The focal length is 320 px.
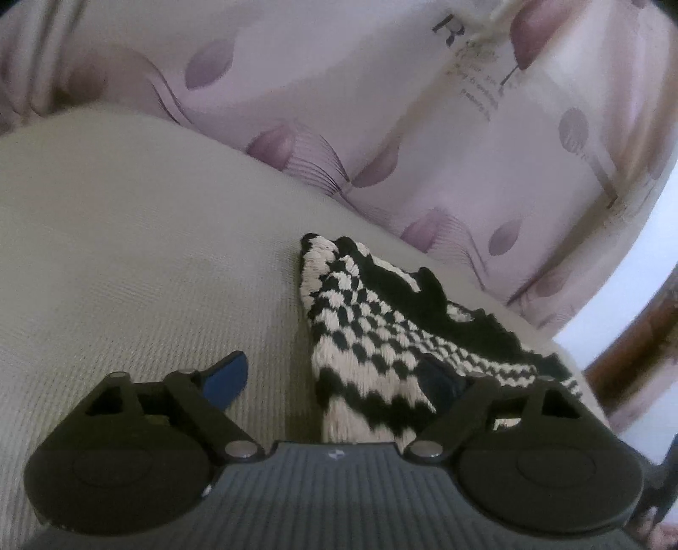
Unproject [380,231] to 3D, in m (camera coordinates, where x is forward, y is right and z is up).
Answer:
(0.443, 0.067, 0.076)

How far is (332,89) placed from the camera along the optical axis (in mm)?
341

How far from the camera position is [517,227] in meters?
0.482

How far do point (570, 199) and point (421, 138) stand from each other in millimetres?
327

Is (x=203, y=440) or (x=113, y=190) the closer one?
(x=203, y=440)

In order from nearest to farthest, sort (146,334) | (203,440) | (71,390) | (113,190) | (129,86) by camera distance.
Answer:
(203,440), (71,390), (146,334), (113,190), (129,86)

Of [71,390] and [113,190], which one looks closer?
[71,390]

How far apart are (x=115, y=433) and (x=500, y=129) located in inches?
19.36

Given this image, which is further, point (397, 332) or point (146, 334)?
point (397, 332)

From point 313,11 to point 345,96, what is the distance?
0.399ft

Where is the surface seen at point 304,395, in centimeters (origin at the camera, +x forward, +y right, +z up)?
(15.9, -1.4, -5.7)

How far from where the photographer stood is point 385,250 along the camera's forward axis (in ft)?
1.280

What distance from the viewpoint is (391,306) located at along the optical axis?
0.835 ft

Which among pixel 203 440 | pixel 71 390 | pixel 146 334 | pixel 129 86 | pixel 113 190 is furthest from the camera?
pixel 129 86

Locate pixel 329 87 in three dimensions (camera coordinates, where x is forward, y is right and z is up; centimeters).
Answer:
(33.9, -0.5, 24.2)

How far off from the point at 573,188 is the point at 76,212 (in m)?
0.668

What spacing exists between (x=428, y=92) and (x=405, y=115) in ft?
0.145

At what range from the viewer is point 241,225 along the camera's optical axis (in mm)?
248

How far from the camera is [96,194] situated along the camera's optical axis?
0.565 ft

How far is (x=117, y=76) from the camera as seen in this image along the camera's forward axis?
267 mm

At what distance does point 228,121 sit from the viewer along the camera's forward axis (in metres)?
0.354

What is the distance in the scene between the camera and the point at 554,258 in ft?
1.730

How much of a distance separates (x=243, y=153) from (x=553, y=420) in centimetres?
41.8
